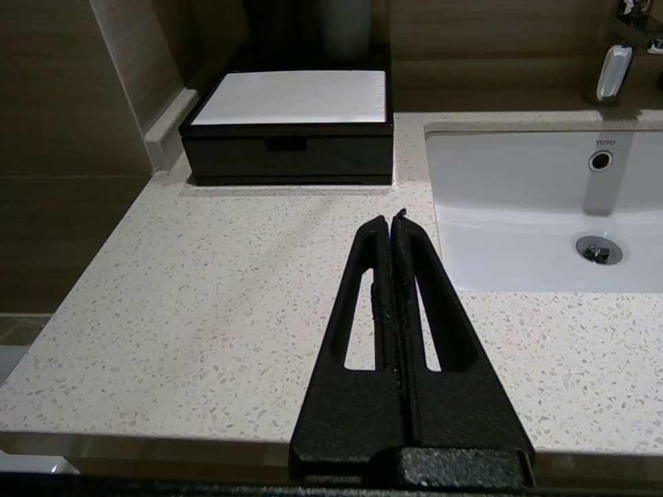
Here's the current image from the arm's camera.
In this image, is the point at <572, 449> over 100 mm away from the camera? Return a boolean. true
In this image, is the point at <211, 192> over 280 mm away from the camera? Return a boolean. true
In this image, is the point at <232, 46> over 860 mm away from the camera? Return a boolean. false
